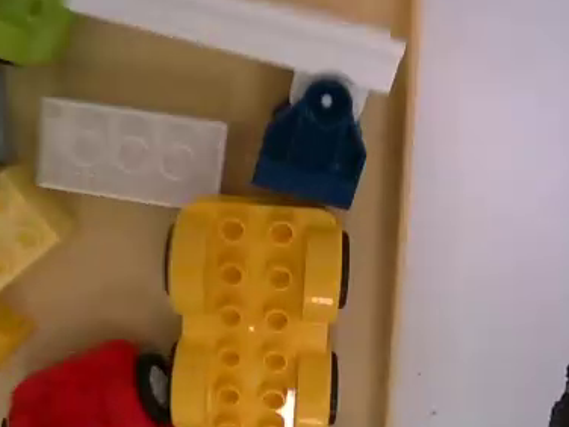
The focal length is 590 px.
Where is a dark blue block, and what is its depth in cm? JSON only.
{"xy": [314, 152], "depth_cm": 18.4}
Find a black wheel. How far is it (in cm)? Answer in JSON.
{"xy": [152, 367], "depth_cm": 22.8}
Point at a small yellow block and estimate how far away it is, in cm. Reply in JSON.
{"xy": [11, 223], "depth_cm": 21.3}
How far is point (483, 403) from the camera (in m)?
0.237
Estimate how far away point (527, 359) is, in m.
0.231
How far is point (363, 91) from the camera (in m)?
0.176
